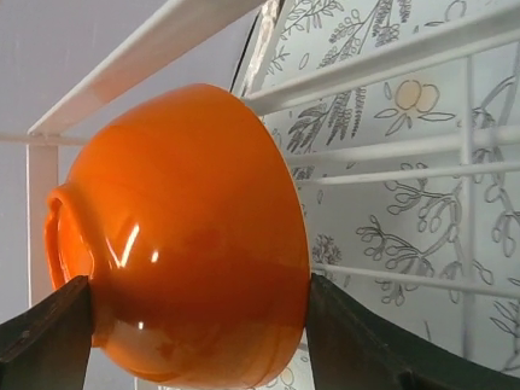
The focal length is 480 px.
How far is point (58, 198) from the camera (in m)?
0.15
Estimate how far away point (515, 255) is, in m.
0.14
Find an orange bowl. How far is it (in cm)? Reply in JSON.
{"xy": [175, 210], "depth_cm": 12.4}
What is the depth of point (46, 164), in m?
0.21
